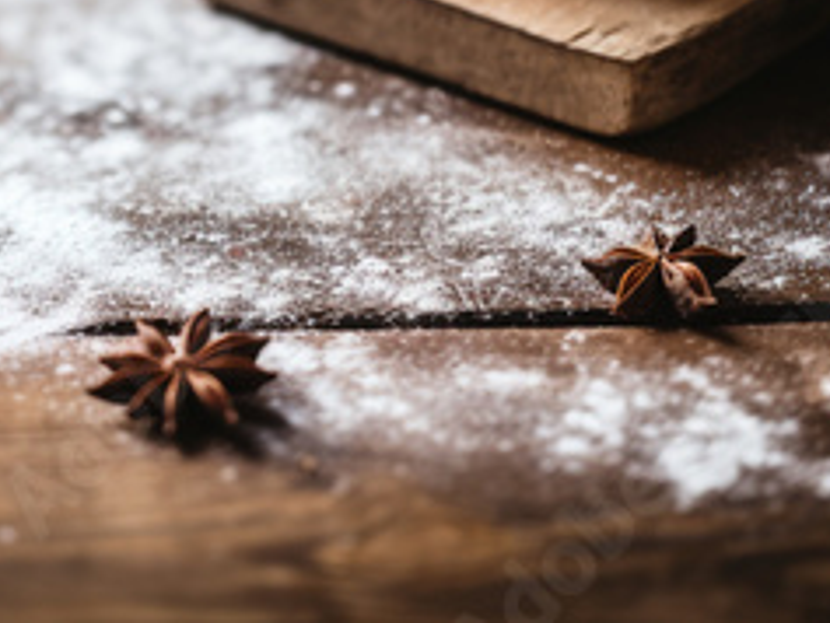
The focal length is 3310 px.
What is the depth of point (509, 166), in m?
0.653
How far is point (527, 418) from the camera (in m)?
0.581
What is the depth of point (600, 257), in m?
0.614
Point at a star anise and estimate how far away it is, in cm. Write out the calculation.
Location: (187, 376)
Edge pixels: (92, 390), (271, 372)
Size in pixels = sqrt((271 - 92)^2 + (390 - 372)^2) = 180 px
True size ≈ 3.2 cm
Depth = focal length * true size / size in pixels = 3310 * 3.2 / 180 = 58.8 cm
